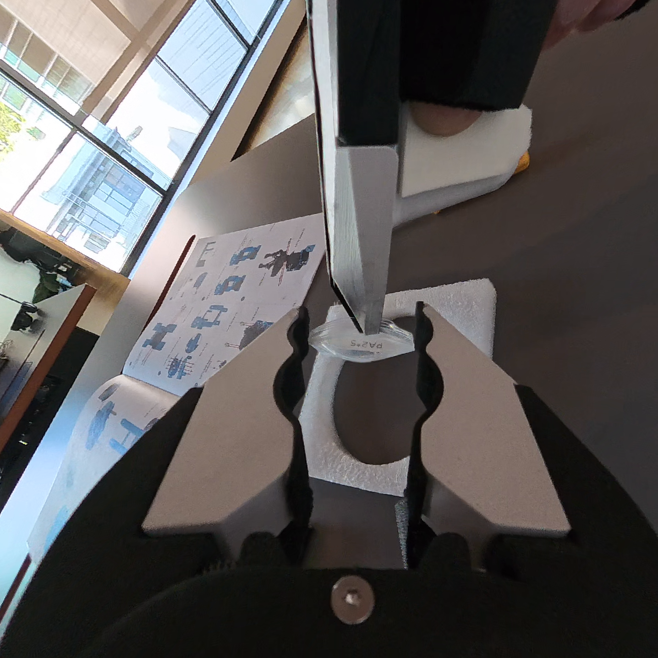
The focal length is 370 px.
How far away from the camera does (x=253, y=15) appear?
4968 mm

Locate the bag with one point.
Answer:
(352, 342)

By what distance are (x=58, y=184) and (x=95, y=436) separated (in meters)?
3.693

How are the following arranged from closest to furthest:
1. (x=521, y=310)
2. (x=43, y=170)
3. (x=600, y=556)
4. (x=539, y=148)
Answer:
(x=600, y=556)
(x=521, y=310)
(x=539, y=148)
(x=43, y=170)

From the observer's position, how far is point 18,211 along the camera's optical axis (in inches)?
122.32

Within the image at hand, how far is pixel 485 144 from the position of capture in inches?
3.98

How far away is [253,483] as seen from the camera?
0.071 meters

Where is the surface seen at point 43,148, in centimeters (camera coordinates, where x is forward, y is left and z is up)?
(321.2, 221.5, 140.6)

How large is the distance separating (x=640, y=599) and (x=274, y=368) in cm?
8.5

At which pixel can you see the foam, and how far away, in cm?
(457, 307), 20.2 cm

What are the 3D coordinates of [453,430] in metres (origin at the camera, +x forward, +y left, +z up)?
(0.077, -0.028, -0.022)

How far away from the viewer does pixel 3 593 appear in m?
0.413

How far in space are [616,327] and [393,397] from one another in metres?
0.116

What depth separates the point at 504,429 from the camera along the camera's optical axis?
0.076m

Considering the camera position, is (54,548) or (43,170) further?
(43,170)

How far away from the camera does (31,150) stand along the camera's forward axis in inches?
124.47

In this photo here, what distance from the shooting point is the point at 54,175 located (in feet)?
10.771

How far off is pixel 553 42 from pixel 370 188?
7.9 cm

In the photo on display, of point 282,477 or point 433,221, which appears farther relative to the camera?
point 433,221
